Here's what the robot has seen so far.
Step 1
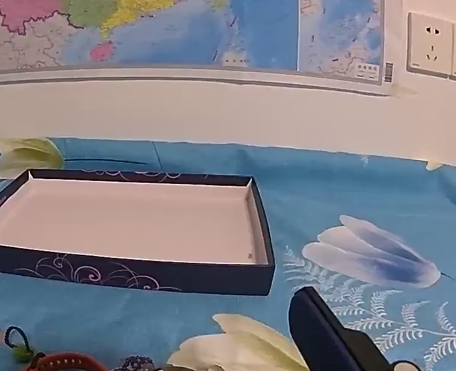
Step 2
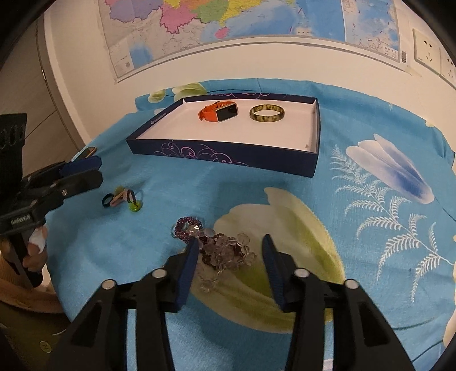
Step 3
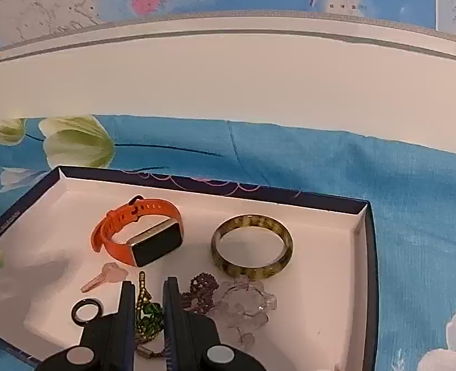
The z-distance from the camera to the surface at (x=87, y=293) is 21.7 centimetres.
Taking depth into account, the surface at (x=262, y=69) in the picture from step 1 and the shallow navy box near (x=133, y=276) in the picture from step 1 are 34.3 centimetres apart.
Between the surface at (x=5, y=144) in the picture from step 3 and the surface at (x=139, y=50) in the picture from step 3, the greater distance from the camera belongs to the surface at (x=5, y=144) in the picture from step 3.
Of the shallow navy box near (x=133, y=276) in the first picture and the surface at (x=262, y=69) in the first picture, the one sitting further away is the surface at (x=262, y=69) in the first picture.
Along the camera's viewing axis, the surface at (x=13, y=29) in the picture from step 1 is 46.6 centimetres out.
